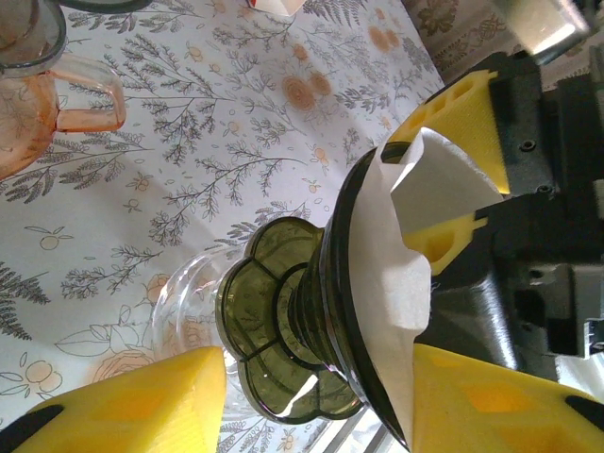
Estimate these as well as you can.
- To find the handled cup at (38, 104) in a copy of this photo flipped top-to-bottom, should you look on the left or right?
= left
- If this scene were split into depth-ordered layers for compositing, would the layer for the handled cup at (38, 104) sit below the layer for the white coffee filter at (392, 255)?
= yes
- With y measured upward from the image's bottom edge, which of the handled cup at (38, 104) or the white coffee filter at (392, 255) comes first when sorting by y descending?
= the handled cup
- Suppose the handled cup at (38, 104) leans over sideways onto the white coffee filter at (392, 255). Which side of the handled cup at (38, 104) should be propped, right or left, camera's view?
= right
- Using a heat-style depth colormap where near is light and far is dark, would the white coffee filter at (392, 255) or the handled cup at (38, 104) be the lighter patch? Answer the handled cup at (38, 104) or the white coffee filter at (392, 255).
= the white coffee filter
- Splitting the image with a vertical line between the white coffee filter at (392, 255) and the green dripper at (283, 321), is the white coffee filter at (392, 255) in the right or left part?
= right
